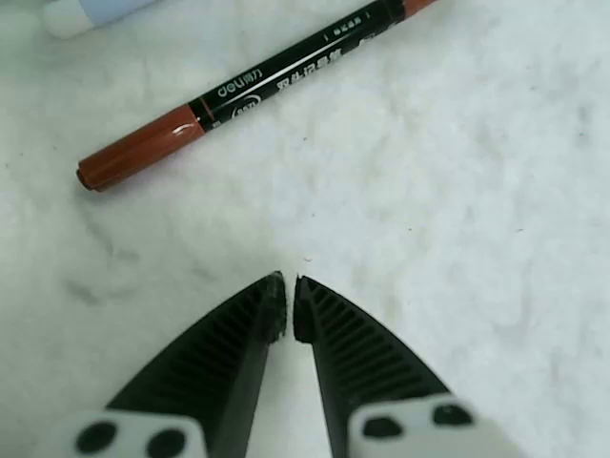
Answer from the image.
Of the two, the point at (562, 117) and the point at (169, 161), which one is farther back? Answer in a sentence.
That's the point at (562, 117).
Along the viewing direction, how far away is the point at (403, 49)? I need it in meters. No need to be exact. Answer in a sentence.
The depth is 0.18 m.
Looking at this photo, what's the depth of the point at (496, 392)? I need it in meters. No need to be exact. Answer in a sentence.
The camera is 0.17 m from the point at (496, 392).
